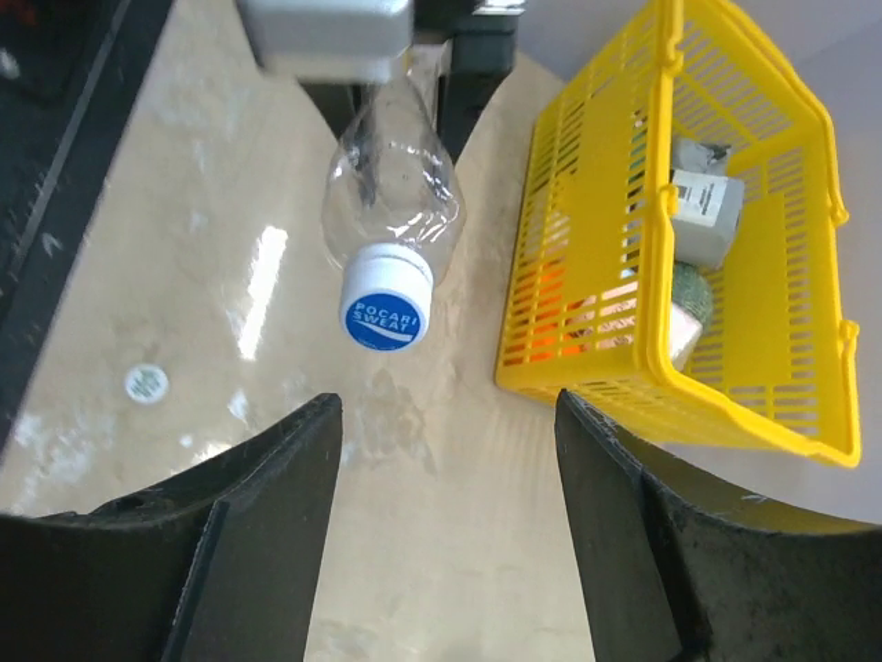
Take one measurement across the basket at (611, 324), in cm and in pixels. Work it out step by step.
True size ~ 35.4 cm
Opposite edges: (524, 200), (834, 239)
Size in the image = sqrt((834 - 524)**2 + (239 - 200)**2) = 312 px
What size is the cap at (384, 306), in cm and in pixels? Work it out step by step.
True size ~ 3.5 cm
Opposite edges: (380, 351), (392, 244)
Size in the image = sqrt((392 - 380)**2 + (351 - 244)**2) = 108 px
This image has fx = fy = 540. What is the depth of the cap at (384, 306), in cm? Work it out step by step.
Distance = focal length * true size / size in the image = 540 * 3.5 / 108 = 17.5 cm
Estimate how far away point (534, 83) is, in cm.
73.7
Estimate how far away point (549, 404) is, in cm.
61.8
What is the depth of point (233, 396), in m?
0.446
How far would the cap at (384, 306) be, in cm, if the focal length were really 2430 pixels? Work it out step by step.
Distance = focal length * true size / size in the image = 2430 * 3.5 / 108 = 78.8 cm
